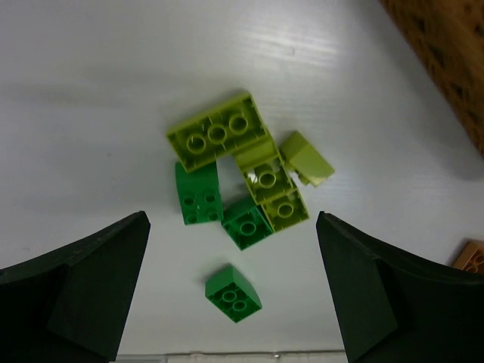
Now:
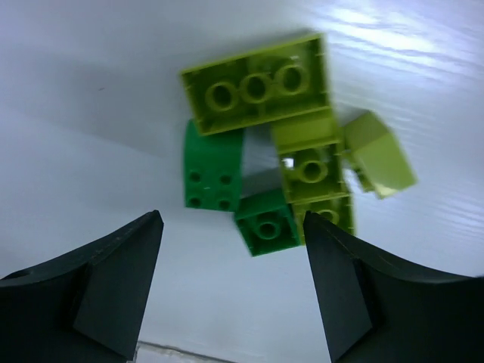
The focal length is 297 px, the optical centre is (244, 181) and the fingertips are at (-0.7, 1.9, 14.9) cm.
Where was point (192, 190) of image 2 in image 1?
[188, 211]
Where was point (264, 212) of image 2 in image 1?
[241, 215]
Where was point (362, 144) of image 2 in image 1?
[293, 154]
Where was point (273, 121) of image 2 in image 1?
[233, 151]
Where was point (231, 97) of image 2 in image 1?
[203, 143]
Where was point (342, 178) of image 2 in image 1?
[289, 178]
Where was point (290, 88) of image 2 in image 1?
[240, 129]
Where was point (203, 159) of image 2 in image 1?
[192, 187]
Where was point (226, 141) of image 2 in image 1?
[205, 171]
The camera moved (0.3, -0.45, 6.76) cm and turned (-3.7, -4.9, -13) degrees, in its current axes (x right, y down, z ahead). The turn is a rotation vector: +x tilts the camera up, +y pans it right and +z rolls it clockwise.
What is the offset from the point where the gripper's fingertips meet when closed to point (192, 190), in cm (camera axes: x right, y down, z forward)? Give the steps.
Match in image 1: (188, 211)
Lens distortion: small
Corrected for the turn = (188, 211) rotated by (3.7, 4.9, 13) degrees = (211, 181)
Disparity in x = 211 - 192 = 19 px
Pixels from centre = 211 - 244 = -33 px
Depth = (focal length · move right - pixels from centre · move ahead) / disparity = (297 · 0.3 - (-33) · 6.76) / 19 = (89.1 - (-223.08)) / 19 = 312.18 / 19 = 16.4 cm
Right of the camera = (x - centre x) · depth / focal length = (192 - 244) · 16.4 / 297 = -2.9 cm
Down from the camera = (y - centre y) · depth / focal length = (190 - 181) · 16.4 / 297 = 0.5 cm
From the fingertips = (right, down, depth) - fingertips = (-2.9, 0.5, 16.4) - (-0.7, 1.9, 14.9) = (-2.2, -1.4, 1.5) cm
Would closing now pinch that exact spot? no
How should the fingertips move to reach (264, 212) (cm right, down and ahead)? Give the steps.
Match in image 1: (241, 215)
Lens distortion: small, but there's too little parallax to triangulate reliably
Depth ≈ 16.4 cm
Right of the camera = (x - centre x) · depth / focal length = (264 - 244) · 16.4 / 297 = 1.1 cm
Down from the camera = (y - centre y) · depth / focal length = (212 - 181) · 16.4 / 297 = 1.7 cm
From the fingertips = (right, down, depth) - fingertips = (1.1, 1.7, 16.4) - (-0.7, 1.9, 14.9) = (1.8, -0.2, 1.5) cm
Would closing now pinch that exact spot? maybe
